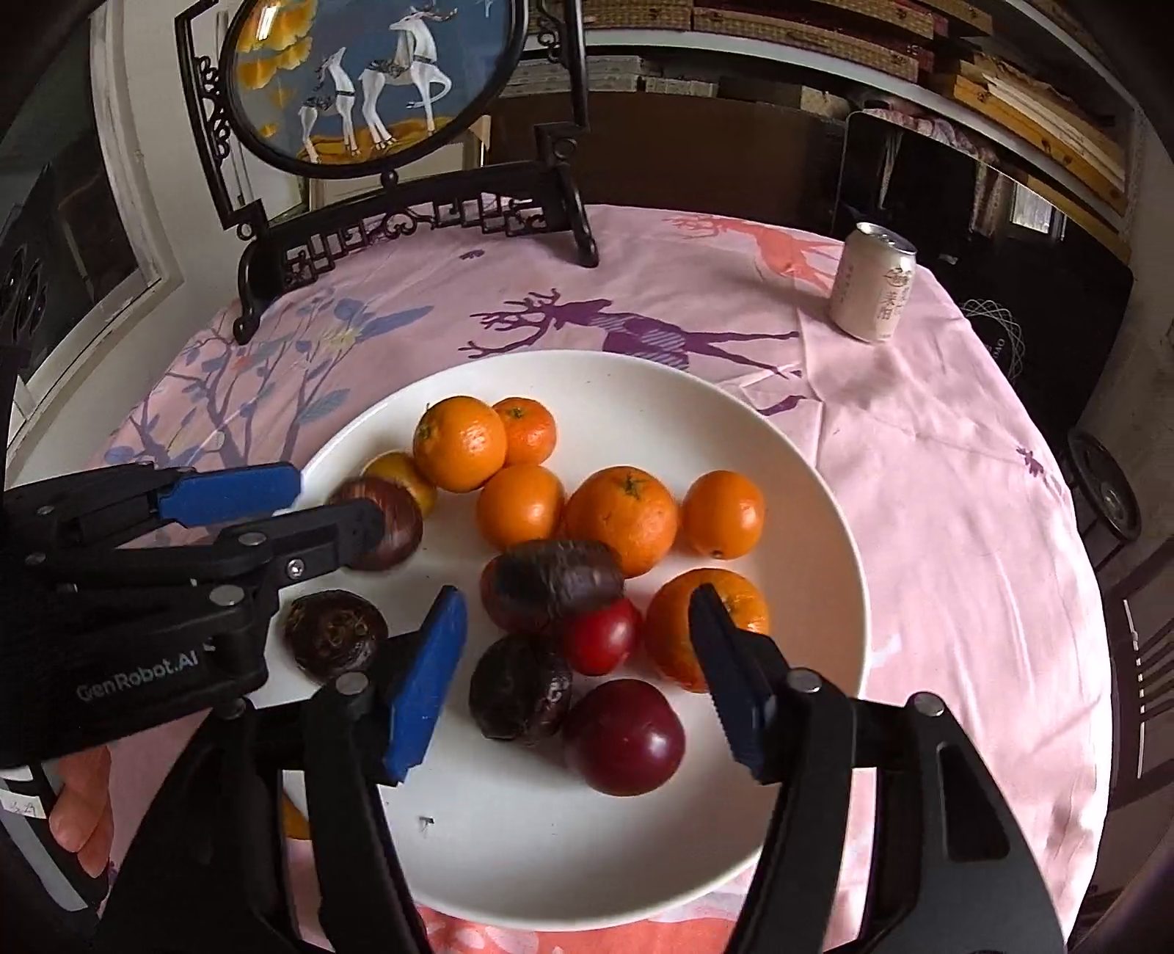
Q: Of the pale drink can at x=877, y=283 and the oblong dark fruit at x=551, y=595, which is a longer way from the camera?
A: the pale drink can
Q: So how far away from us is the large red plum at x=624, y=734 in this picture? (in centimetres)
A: ~11.6 centimetres
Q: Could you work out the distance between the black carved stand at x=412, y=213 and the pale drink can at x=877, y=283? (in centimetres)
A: ~43.6 centimetres
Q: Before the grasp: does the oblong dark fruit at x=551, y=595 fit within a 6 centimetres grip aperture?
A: yes
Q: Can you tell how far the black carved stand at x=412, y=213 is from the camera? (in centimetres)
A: ~38.4 centimetres
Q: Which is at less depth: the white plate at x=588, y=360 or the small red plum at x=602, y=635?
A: the small red plum
